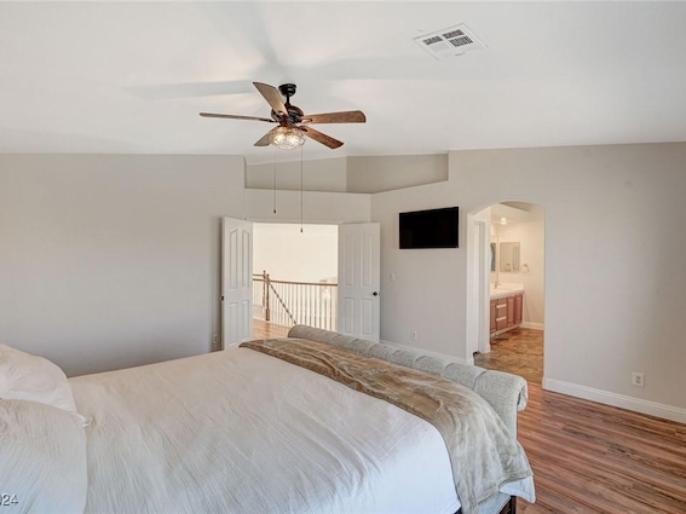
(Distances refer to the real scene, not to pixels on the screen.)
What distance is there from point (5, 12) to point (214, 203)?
3.00 meters

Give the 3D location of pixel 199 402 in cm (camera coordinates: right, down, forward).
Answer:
(-73, 73, 183)

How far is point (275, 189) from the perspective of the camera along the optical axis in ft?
17.8

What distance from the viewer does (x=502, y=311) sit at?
21.5 feet

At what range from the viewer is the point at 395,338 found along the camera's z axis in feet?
18.0

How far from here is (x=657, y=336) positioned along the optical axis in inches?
133

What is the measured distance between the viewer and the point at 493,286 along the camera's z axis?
7583mm

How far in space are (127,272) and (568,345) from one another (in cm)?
492

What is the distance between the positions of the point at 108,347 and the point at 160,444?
128 inches

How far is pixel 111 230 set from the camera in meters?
4.10

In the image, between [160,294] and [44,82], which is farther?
[160,294]

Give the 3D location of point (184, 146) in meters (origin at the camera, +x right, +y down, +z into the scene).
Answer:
(-1.85, -1.29, 4.22)

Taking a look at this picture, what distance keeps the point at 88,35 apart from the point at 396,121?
2666mm

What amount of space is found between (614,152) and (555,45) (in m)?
2.06

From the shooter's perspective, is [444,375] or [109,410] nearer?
[109,410]

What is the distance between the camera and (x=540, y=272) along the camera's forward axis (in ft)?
23.5

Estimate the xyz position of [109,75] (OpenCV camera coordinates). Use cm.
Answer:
(-159, -124, 246)

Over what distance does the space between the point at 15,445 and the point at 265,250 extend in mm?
9539

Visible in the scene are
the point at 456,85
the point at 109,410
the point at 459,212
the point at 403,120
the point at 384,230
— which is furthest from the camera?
the point at 384,230

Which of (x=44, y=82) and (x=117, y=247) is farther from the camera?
(x=117, y=247)

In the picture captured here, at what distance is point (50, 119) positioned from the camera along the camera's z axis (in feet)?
10.0

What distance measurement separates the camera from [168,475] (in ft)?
3.96

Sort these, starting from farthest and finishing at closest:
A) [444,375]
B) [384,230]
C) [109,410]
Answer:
[384,230] > [444,375] > [109,410]
